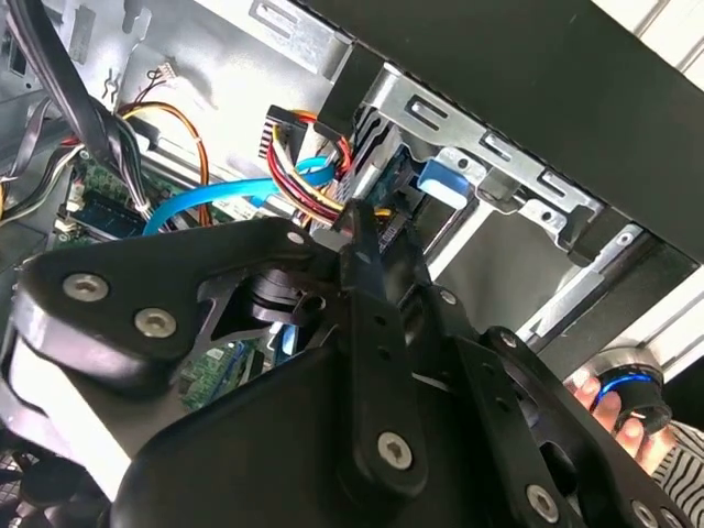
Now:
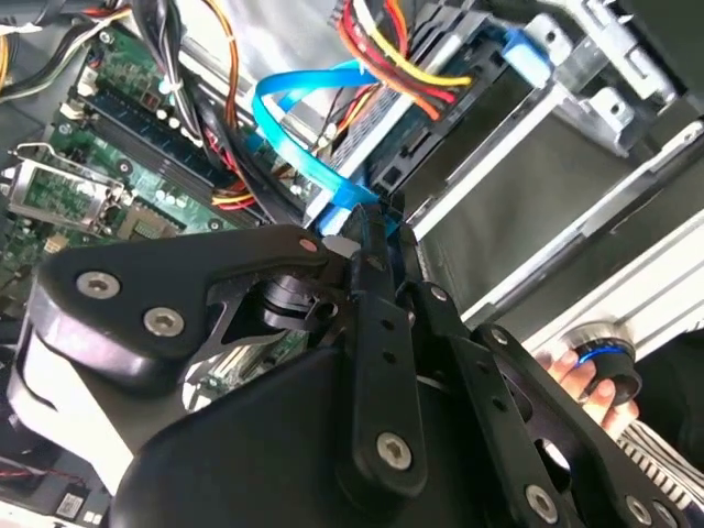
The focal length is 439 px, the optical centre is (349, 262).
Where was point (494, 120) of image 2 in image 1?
[428, 235]
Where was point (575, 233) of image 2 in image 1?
[530, 334]
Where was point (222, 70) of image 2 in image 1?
[195, 165]
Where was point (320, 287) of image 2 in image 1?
on the gripper
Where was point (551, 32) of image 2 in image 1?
[463, 159]
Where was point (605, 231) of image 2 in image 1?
[557, 333]
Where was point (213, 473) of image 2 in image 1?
on the gripper
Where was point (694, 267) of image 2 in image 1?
out of view
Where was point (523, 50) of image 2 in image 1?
[434, 182]
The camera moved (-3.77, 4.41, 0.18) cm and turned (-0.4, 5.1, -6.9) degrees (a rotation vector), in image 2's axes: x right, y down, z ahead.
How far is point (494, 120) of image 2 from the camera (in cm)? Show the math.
In image 1: (428, 235)
Lens distortion: small
Without the rotation = (428, 235) rotated by (0.4, -5.1, 6.9) degrees = (391, 240)
Shift in y = 240 - 120 = 120 px
Pixels from centre = 240 - 262 = -22 px
Depth = (focal length × move down - pixels from centre × move ahead) / shift = (439 × 4.41 - (-22) × 0.18) / 120 = (1935.99 - (-3.96)) / 120 = 1939.95 / 120 = 16.2 cm
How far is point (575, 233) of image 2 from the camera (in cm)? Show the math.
In image 1: (530, 334)
Lens distortion: small
Without the rotation = (530, 334) rotated by (0.4, -5.1, 6.9) degrees = (476, 347)
Shift in y = 347 - 233 = 114 px
Pixels from centre = 347 - 262 = 85 px
Depth = (focal length × move down - pixels from centre × move ahead) / shift = (439 × 4.41 - 85 × 0.18) / 114 = (1935.99 - 15.3) / 114 = 1920.69 / 114 = 16.8 cm
